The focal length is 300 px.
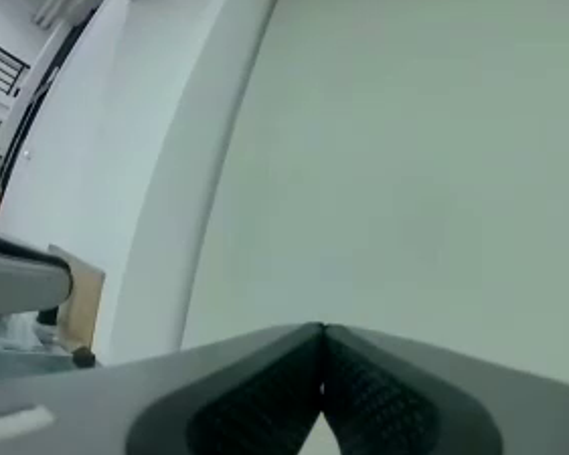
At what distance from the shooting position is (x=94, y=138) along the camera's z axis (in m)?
1.179

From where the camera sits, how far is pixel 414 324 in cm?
55.9

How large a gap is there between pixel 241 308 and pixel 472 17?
99.6 centimetres

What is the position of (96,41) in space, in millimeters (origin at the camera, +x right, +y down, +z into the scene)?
(-1467, -1332, 1871)

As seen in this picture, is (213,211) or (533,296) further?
(213,211)

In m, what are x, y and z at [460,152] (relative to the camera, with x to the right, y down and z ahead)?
(0.374, -0.152, 0.568)

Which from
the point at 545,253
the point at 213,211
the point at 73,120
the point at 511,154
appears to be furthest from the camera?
the point at 73,120

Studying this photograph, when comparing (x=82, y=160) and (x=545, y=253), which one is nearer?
(x=545, y=253)

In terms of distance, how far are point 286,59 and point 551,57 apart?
0.792 meters

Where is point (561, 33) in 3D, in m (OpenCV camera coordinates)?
(0.662, -0.447, 0.456)

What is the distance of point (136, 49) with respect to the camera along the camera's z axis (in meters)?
1.254

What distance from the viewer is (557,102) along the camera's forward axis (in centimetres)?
45.8

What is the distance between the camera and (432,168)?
0.597 metres

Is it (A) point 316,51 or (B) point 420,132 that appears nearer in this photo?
(B) point 420,132

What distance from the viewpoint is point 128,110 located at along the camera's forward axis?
1062mm

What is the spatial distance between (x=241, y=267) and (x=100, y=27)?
2.527 metres

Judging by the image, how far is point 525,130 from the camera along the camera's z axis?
0.494m

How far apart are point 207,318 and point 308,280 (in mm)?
338

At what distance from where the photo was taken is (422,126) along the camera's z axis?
0.627m

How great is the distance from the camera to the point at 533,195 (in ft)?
1.546

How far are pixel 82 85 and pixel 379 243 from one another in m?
1.991

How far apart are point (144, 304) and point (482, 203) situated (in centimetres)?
86.2

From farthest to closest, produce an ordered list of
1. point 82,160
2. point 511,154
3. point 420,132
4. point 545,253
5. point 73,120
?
point 73,120
point 82,160
point 420,132
point 511,154
point 545,253
